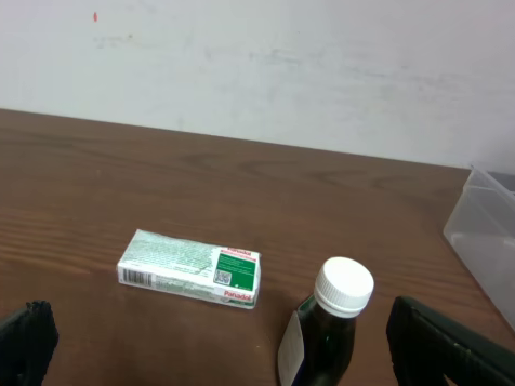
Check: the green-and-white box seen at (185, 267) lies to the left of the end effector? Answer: yep
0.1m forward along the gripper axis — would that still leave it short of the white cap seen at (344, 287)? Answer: nope
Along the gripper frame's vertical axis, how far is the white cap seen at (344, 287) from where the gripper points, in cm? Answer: down 6.0cm
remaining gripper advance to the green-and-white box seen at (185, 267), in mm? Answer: about 174mm
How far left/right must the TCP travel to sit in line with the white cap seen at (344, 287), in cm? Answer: right 7.3cm
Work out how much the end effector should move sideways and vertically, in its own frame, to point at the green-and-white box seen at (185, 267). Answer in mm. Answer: left 24mm; down 121mm
